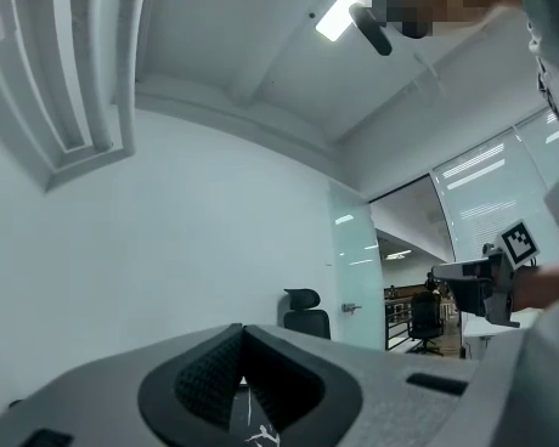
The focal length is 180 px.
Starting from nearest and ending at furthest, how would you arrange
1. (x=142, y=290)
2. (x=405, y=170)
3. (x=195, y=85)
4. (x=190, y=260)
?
(x=142, y=290), (x=190, y=260), (x=195, y=85), (x=405, y=170)

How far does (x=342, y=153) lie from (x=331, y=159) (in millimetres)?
368

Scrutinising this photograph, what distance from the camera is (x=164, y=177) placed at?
1.122 meters

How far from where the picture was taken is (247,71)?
1682 mm

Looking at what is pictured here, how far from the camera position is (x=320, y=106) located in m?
2.461

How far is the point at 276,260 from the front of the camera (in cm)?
144.4

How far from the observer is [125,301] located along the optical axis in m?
0.740

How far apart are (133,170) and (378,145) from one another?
3.194 metres

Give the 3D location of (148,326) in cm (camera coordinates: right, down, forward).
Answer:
(-71.5, 58.0, 77.0)

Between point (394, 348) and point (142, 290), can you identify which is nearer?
point (142, 290)

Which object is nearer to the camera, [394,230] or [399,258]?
[394,230]

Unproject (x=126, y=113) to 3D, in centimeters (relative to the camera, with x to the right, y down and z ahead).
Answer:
(-82.9, -66.1, 74.6)

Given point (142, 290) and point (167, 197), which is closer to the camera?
point (142, 290)

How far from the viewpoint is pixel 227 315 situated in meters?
1.071

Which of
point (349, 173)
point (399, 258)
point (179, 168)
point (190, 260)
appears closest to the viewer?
point (190, 260)

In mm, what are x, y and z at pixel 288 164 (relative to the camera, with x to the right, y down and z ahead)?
(107, -633, 1962)

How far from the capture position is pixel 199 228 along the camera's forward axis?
1.160 metres

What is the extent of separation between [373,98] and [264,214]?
2.423m

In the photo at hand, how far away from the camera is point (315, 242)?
70.09 inches

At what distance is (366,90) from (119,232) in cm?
317.3

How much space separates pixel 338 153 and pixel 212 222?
2631 millimetres

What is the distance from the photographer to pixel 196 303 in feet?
3.217

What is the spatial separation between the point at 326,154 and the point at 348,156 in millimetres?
490
